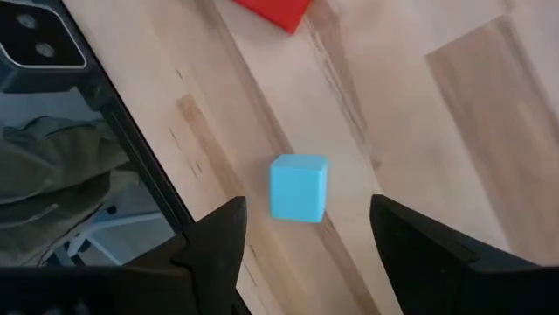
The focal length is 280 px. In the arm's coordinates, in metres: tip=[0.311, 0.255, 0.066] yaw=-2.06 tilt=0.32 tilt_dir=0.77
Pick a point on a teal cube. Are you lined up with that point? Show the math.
Teal cube: pixel (298, 185)
Where the gripper would land: (332, 167)
Gap right in the image ≈ -0.015 m
Gap up in the image ≈ -0.007 m
Image right, in the arm's axes = (cos(yaw), sin(yaw)) = (cos(-2.06), sin(-2.06)) = (-0.470, -0.883)
Image up, in the arm's axes = (-sin(yaw), cos(yaw)) = (0.883, -0.470)
Move = gap right × image right + gap up × image up = -0.015 × (-0.470, -0.883) + (-0.007) × (0.883, -0.470) = (0.001, 0.017) m
Goal = tip + move = (0.311, 0.255) + (0.001, 0.017) = (0.312, 0.272) m
Distance to move = √(0.001² + 0.017²) = 0.017 m
Lined up (within 0.02 m)? 0.017 < 0.02, so yes
